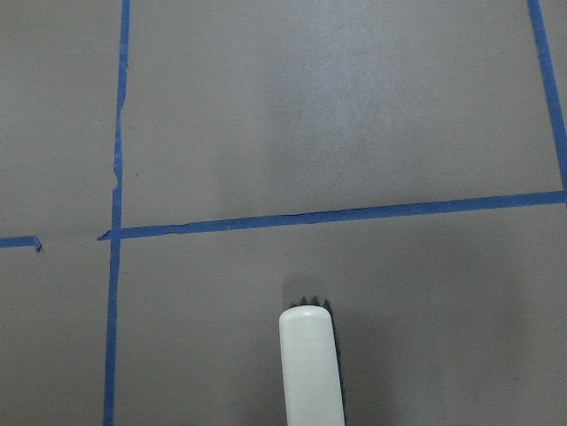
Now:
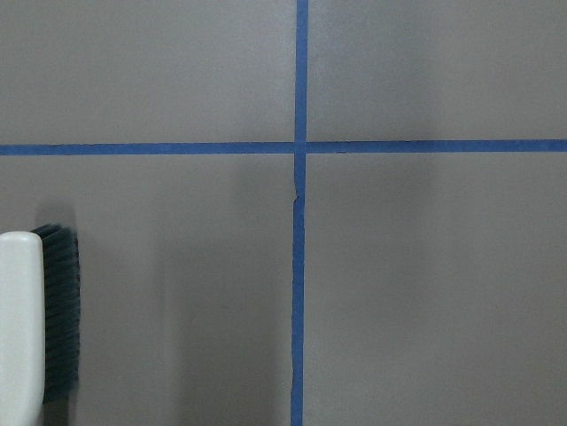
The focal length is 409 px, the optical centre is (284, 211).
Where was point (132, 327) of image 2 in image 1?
[408, 409]
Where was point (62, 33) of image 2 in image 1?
[293, 106]
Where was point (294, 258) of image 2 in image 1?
out of view
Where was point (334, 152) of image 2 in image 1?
out of view
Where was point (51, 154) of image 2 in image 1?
[294, 225]
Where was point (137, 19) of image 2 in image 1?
[371, 85]
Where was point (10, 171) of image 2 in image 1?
[250, 246]
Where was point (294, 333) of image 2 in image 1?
out of view
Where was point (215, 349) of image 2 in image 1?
out of view
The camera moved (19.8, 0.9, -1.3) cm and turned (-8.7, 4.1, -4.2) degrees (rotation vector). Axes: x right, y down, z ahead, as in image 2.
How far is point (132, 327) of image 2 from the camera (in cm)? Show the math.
Same point in image 1: (408, 409)
Lens distortion: small
Without the rotation = (408, 409) rotated by (8.7, -4.1, 4.2) degrees = (359, 341)
Shift in x = 359 - 132 = 227 px
Pixels from centre = 359 - 284 = 75 px
Depth = (focal length * move right - pixels from centre * move ahead) / shift = (409 * 19.8 - 75 * (-1.3)) / 227 = (8098.2 - (-97.5)) / 227 = 8195.7 / 227 = 36.1 cm
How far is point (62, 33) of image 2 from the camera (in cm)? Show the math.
Same point in image 1: (293, 106)
Lens distortion: small
Without the rotation = (293, 106) rotated by (8.7, -4.1, 4.2) degrees = (274, 36)
Shift in x = 274 - 62 = 212 px
Pixels from centre = 274 - 284 = -10 px
Depth = (focal length * move right - pixels from centre * move ahead) / shift = (409 * 19.8 - (-10) * (-1.3)) / 212 = (8098.2 - 13) / 212 = 8085.2 / 212 = 38.1 cm
